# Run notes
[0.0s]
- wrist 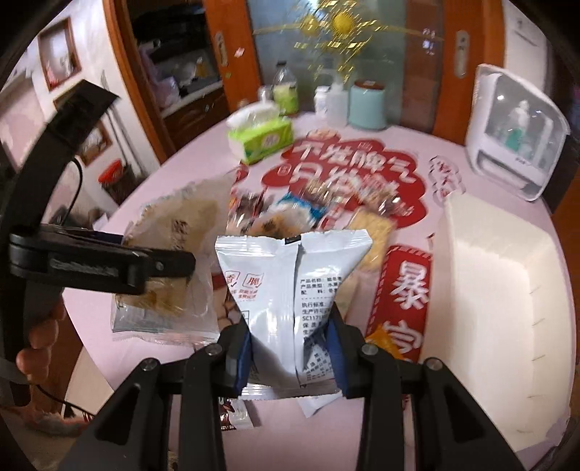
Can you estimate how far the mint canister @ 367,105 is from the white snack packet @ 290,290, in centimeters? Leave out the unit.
58
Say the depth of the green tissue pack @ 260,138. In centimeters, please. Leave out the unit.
44
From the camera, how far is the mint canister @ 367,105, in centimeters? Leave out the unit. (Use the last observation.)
47
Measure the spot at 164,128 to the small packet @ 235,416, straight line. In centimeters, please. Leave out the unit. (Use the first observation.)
146
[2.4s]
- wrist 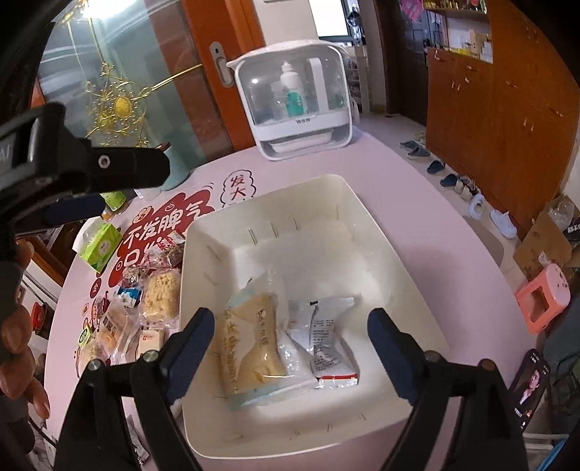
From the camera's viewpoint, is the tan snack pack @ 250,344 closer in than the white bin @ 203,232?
Yes.
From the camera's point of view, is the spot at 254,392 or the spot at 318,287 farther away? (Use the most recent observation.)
spot at 318,287
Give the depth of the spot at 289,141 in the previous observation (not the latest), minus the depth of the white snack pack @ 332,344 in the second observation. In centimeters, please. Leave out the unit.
28
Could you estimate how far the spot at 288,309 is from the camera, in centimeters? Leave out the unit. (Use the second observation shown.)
23
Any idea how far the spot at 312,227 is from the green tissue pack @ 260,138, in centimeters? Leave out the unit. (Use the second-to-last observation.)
25
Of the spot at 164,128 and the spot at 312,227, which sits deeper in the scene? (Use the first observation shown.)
spot at 164,128
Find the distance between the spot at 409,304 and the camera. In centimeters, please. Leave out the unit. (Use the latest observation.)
19
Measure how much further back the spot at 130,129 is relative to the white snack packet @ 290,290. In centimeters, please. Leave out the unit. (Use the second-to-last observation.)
95
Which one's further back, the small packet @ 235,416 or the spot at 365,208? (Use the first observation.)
spot at 365,208
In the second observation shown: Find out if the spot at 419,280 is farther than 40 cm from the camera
No.
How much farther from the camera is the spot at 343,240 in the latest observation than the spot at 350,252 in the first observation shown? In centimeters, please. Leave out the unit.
23
